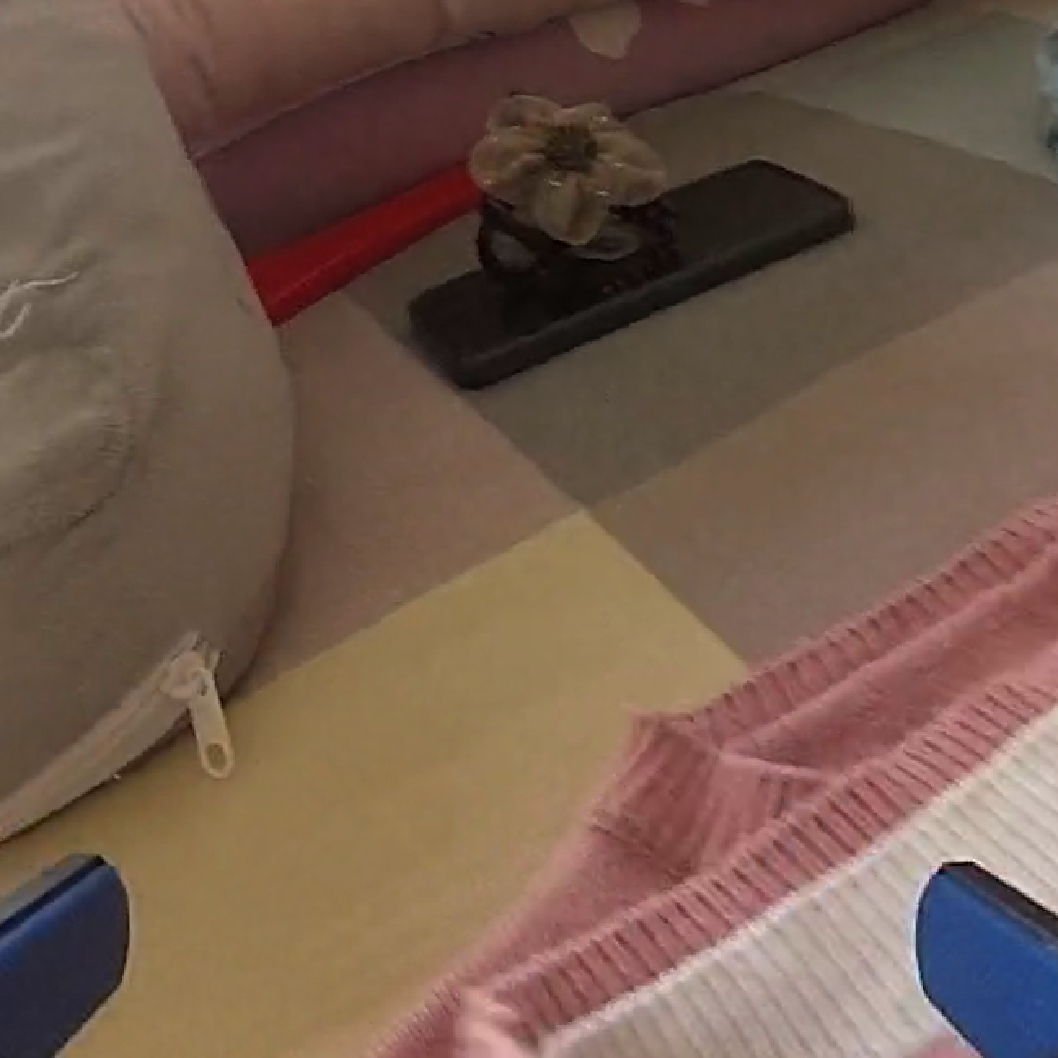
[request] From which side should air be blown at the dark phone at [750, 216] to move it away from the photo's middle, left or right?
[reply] Left
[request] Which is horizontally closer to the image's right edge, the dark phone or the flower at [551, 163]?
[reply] The dark phone
